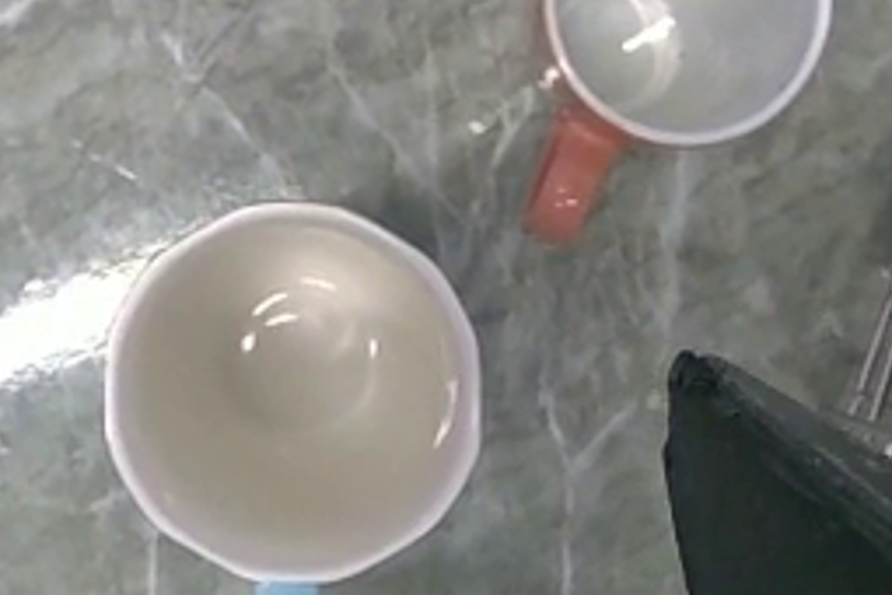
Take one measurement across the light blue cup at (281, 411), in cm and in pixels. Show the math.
Real size ≈ 8.0 cm
Edge pixels: (188, 545), (400, 241)
Apparent size = √((400 − 188)² + (545 − 241)²) = 371 px
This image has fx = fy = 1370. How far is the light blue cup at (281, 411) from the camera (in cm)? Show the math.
Distance from the camera = focal length × real size ÷ apparent size = 1370 × 8.0 ÷ 371 = 29.5 cm
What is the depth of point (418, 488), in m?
0.298
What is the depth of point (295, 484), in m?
0.308
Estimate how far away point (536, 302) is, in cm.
40.9
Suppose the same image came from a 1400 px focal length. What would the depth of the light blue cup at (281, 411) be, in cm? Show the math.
Distance from the camera = focal length × real size ÷ apparent size = 1400 × 8.0 ÷ 371 = 30.2 cm
